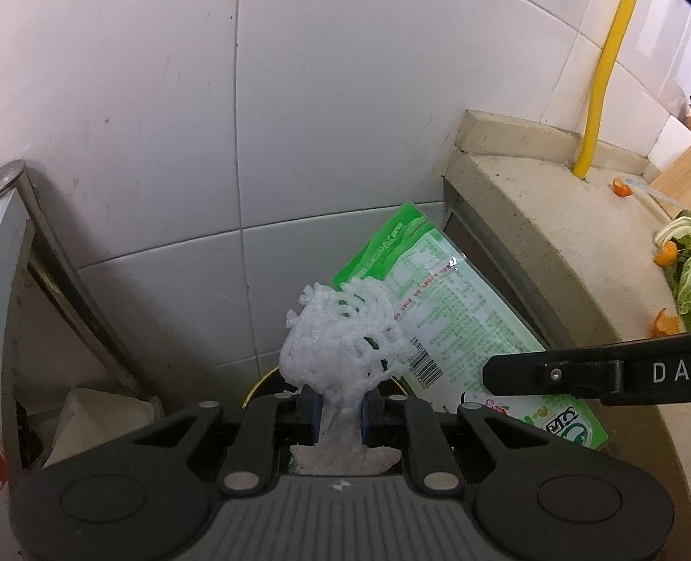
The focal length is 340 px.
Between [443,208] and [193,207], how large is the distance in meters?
0.26

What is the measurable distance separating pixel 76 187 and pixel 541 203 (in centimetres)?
37.5

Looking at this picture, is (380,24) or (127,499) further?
(380,24)

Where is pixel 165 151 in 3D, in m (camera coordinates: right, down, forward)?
(-0.123, -0.092, 0.198)

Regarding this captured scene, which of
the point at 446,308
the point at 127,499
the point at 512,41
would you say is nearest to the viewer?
the point at 127,499

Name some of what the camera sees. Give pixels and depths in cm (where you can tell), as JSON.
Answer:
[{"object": "green printed plastic wrapper", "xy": [456, 313], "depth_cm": 15.0}, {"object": "gold-rimmed round black bin", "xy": [265, 380], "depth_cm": 39.2}, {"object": "white foam fruit net", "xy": [338, 341]}]

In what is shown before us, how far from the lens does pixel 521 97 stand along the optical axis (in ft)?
0.88

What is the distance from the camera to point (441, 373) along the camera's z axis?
0.15 meters

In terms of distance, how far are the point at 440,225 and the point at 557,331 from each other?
7.54 inches

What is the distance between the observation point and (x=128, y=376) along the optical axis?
329 mm

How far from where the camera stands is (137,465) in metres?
0.05

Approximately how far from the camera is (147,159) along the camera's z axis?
19.6 cm

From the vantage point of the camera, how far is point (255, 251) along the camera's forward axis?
1.018 feet

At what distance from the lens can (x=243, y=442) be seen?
0.07m

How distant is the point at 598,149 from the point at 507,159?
0.722 feet

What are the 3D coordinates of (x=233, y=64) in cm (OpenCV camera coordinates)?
(-6.8, -13.7, 17.2)

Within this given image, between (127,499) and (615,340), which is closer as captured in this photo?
(127,499)

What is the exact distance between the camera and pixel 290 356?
0.12 meters
